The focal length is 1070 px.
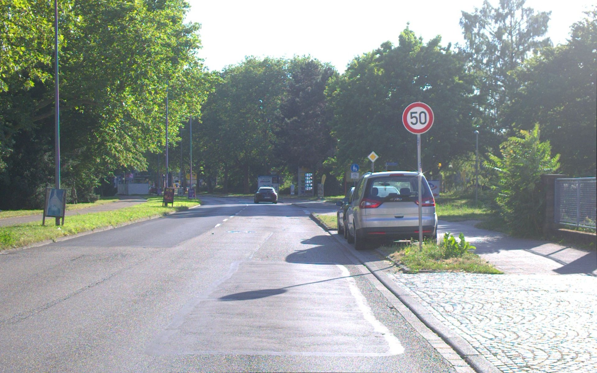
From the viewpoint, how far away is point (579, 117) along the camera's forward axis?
171 feet

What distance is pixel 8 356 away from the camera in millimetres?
8972

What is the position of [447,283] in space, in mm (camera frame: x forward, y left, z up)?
(15178, -2146, -1421)

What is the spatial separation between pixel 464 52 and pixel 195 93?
799 inches

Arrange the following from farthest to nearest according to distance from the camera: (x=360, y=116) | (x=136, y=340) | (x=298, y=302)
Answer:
1. (x=360, y=116)
2. (x=298, y=302)
3. (x=136, y=340)

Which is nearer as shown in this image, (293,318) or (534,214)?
(293,318)

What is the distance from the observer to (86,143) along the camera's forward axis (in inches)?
2811

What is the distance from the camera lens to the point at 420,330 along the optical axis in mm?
10773

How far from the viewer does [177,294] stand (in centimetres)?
1394

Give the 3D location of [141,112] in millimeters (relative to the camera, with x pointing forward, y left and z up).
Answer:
(63342, 9251, 4167)

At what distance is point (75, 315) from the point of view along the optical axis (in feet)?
38.5

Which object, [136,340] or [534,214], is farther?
[534,214]

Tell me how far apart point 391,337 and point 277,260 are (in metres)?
10.0

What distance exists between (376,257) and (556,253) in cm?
338

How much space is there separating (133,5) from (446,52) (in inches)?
1258

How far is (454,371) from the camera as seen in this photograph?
8.35 meters

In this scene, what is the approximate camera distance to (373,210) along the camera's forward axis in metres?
23.1

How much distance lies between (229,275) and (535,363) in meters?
8.53

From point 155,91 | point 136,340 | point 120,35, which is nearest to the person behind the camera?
point 136,340

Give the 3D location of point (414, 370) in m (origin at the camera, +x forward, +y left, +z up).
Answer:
(8.37, -0.93, -1.47)

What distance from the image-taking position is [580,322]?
10868mm

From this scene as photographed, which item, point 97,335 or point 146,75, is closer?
point 97,335

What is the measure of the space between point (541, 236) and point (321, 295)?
1271 centimetres
